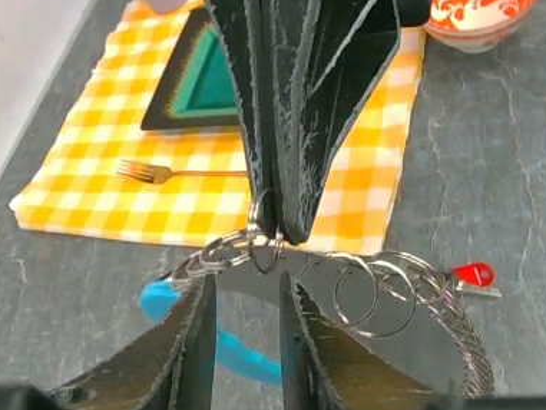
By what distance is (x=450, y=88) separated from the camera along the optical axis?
1.833 ft

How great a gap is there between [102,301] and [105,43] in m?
0.426

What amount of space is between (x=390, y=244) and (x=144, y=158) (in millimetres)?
308

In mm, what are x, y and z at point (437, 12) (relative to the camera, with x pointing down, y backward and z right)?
(-197, -583, 168)

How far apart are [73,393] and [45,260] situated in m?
0.594

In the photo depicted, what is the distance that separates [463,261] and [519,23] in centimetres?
23.1

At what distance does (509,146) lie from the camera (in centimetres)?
50.2

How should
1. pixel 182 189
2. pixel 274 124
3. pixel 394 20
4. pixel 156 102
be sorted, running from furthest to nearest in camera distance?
1. pixel 156 102
2. pixel 182 189
3. pixel 394 20
4. pixel 274 124

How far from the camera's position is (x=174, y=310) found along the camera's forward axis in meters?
0.118

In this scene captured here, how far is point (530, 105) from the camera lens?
51.8 cm

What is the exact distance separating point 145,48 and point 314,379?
2.407ft

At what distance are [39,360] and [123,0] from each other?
56.8 centimetres

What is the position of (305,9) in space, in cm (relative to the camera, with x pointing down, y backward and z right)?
(-4.7, -13.5, 0.8)

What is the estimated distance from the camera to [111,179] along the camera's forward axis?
0.645 m

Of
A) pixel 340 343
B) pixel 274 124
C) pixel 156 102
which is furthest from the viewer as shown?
pixel 156 102

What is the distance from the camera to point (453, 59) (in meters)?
0.577

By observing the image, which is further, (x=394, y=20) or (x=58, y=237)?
(x=58, y=237)

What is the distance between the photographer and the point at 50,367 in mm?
537

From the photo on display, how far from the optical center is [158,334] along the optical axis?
10.1cm

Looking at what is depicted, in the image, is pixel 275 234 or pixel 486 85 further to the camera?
pixel 486 85

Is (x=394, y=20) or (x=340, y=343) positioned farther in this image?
(x=394, y=20)

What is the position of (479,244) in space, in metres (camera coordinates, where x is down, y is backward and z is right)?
(0.032, -0.463, 0.168)

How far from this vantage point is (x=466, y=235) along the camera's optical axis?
0.470 m
